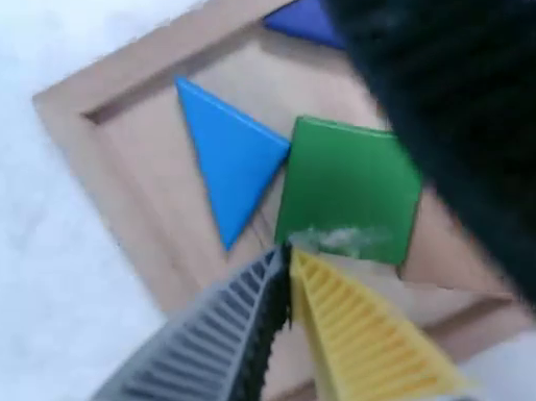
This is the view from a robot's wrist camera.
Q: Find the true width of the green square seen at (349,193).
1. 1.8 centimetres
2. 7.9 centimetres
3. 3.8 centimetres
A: 3. 3.8 centimetres
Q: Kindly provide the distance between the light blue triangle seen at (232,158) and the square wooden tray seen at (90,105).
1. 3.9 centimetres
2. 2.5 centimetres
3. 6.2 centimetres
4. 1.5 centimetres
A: 1. 3.9 centimetres
